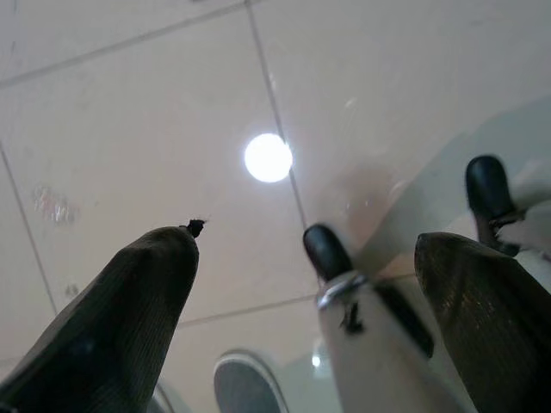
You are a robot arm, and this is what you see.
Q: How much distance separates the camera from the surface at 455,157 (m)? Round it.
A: 0.63 meters
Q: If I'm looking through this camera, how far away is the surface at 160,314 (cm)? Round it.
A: 8 centimeters
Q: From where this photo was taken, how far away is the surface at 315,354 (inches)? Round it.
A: 27 inches
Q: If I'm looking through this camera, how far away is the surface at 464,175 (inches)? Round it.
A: 25 inches
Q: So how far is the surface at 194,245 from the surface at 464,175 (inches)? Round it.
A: 26 inches
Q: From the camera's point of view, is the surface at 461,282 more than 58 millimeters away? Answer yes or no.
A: yes
